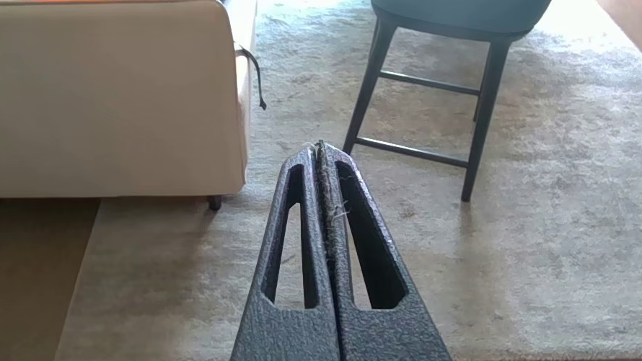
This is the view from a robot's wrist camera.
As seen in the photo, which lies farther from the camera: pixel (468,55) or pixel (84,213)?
Pixel (468,55).
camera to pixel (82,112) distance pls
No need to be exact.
93 cm.
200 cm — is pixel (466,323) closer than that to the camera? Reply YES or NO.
YES.
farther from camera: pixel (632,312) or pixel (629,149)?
Pixel (629,149).
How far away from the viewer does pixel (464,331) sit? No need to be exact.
112 cm.
